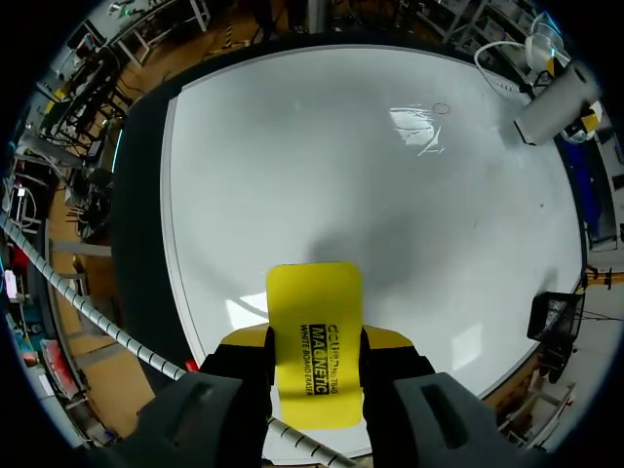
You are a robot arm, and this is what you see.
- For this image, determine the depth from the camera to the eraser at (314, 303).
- 3.8 inches
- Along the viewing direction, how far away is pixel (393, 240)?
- 7.2 inches
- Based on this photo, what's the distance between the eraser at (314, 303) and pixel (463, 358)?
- 8.9 inches
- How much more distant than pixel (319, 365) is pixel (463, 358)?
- 3.2 inches
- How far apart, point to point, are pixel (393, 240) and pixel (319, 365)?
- 5.2 inches
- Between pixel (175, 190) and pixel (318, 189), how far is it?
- 6.4 inches
